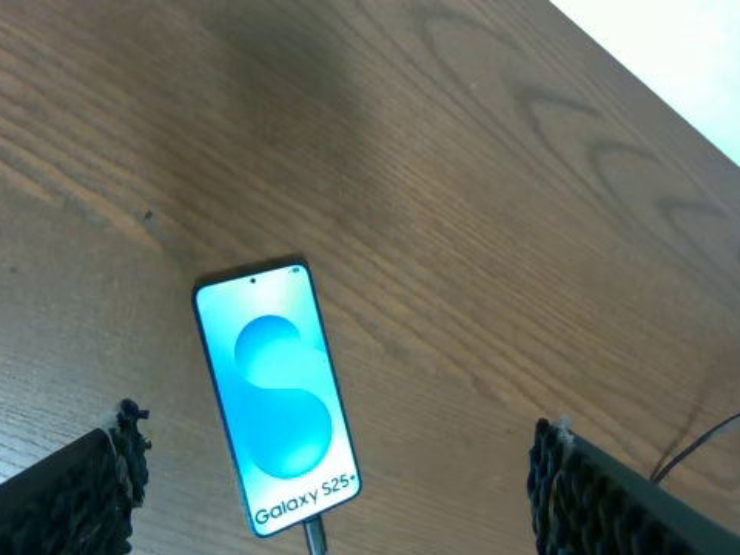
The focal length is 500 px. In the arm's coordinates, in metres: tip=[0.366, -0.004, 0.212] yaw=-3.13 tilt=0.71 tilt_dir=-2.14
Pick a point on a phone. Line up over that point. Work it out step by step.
Phone: pixel (256, 310)
Spot straight below the gripper: (178, 376)
Offset right in the picture: about 0.042 m
Offset up in the picture: about 0.040 m
Picture right, in the arm's axes = (cos(yaw), sin(yaw)) = (cos(-3.13), sin(-3.13)) = (-1.000, -0.012)
Picture up, in the arm's axes = (-sin(yaw), cos(yaw)) = (0.012, -1.000)
Move = offset right * picture right + offset up * picture up = 0.042 * (-1.000, -0.012) + 0.040 * (0.012, -1.000) = (-0.042, -0.041) m
Target = tip + move = (0.366, -0.004) + (-0.042, -0.041) = (0.324, -0.045) m
Length of the move = sqrt((-0.042)^2 + (-0.041)^2) = 0.059 m
Lined up before moving (within 0.02 m)? 0.059 >= 0.02, so no
